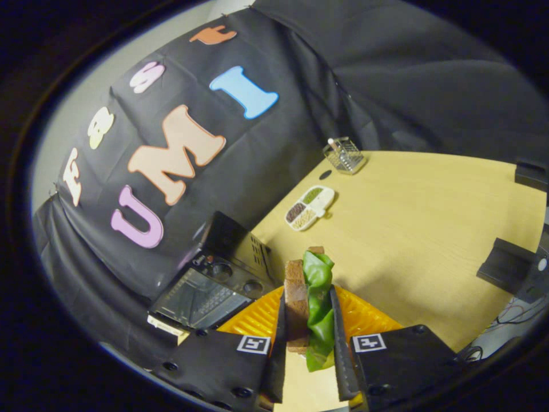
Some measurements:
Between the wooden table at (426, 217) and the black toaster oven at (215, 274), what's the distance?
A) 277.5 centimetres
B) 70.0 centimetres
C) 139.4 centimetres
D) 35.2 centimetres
D

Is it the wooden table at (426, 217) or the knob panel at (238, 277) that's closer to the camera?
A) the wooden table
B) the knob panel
A

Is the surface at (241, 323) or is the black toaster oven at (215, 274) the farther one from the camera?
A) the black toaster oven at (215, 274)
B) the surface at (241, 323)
A

